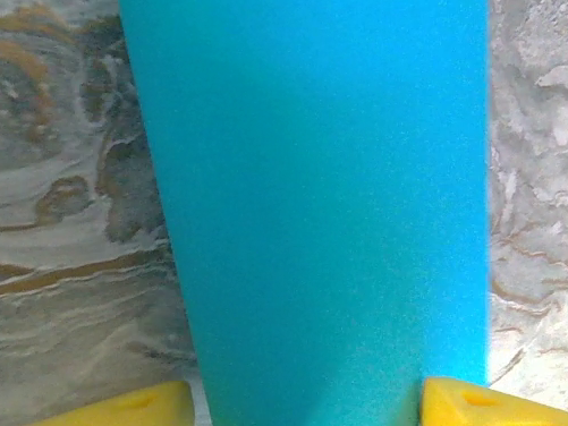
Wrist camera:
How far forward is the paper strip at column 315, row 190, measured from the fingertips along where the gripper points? Around 0.010 metres
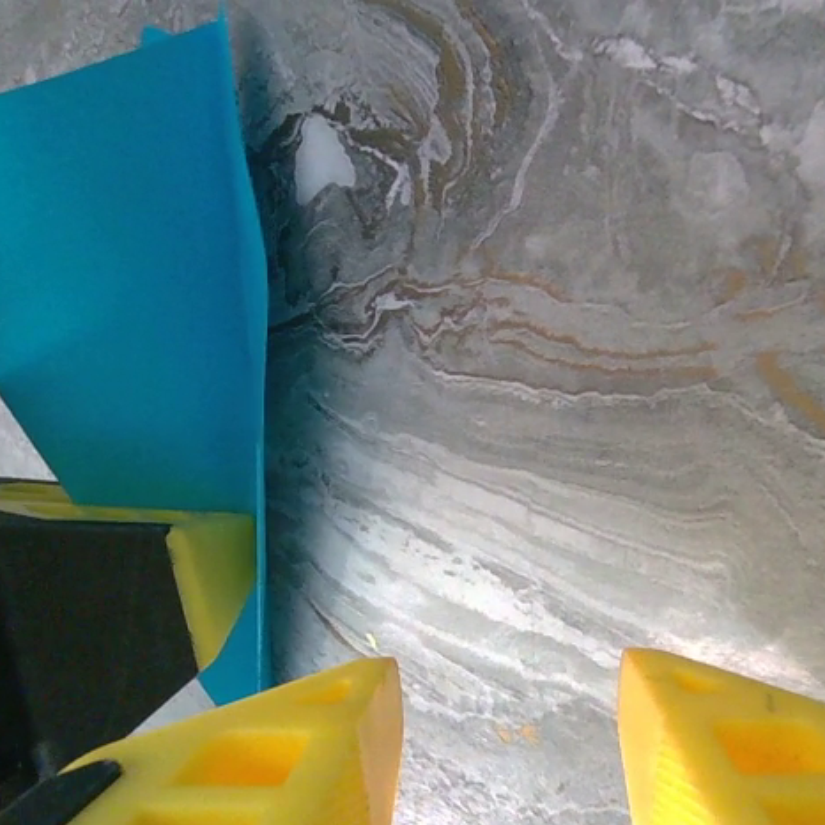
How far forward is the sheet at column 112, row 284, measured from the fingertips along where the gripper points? Around 0.089 metres
